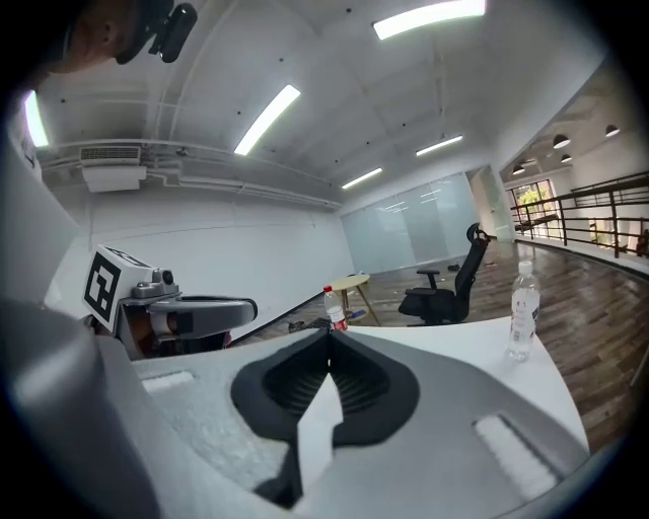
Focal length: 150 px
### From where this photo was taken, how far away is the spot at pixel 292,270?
Roughly 329.7cm from the viewpoint.

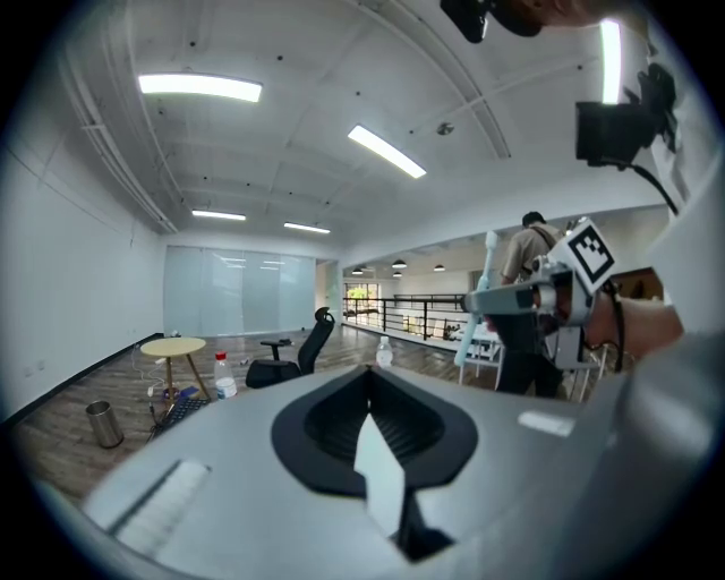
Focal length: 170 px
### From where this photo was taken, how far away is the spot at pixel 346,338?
Roughly 375.1cm from the viewpoint.

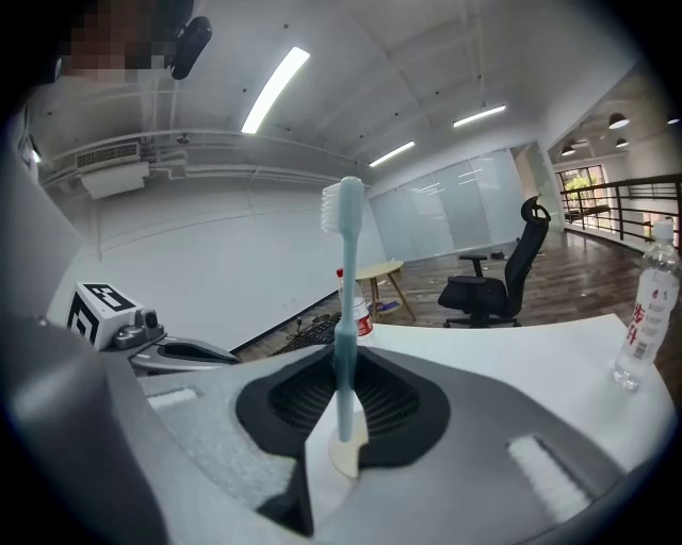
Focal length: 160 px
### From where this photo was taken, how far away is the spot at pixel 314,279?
Roughly 311.9cm from the viewpoint.

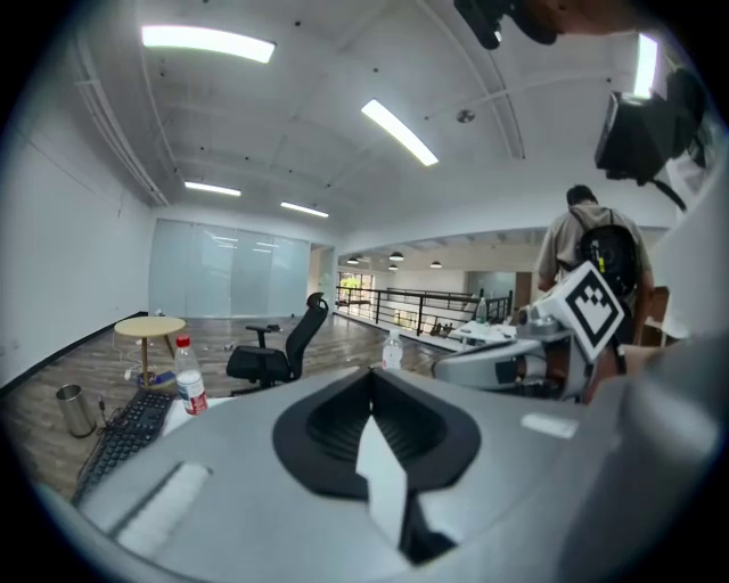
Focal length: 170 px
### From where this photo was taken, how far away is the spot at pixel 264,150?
Roughly 247.3cm from the viewpoint.

